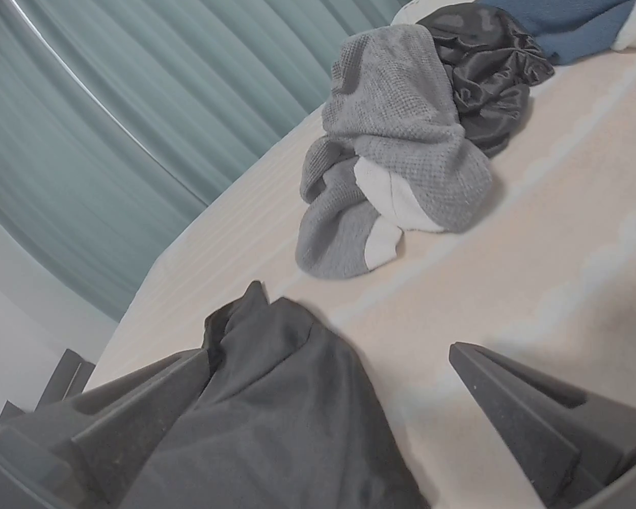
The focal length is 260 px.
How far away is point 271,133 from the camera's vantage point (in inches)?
50.15

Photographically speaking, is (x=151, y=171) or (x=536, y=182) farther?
(x=151, y=171)

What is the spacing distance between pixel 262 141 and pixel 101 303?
200.5 cm

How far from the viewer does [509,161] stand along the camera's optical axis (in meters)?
0.162

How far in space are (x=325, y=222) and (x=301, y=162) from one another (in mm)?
331

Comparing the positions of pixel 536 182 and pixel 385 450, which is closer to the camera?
pixel 385 450

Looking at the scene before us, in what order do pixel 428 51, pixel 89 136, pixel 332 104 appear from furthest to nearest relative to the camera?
1. pixel 89 136
2. pixel 332 104
3. pixel 428 51

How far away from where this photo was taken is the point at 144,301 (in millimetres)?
813

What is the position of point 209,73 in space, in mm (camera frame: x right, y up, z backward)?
(-546, 877, -1066)

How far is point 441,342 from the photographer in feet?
0.428

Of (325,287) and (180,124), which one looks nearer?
(325,287)

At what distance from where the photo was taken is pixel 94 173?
4.227ft

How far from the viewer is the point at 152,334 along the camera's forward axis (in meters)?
0.503

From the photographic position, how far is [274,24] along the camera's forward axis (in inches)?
37.81

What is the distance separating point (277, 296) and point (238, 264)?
156 mm

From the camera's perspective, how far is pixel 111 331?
1.983m

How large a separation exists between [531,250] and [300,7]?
142.2 cm

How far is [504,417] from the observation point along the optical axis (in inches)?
2.35

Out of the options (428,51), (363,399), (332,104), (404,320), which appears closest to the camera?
(363,399)

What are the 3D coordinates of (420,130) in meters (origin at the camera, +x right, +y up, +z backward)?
(0.063, 0.074, -0.143)

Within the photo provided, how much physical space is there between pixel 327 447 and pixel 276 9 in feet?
4.869

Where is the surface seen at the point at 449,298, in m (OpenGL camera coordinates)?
(0.075, -0.026, -0.142)

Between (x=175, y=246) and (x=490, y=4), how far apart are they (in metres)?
1.286
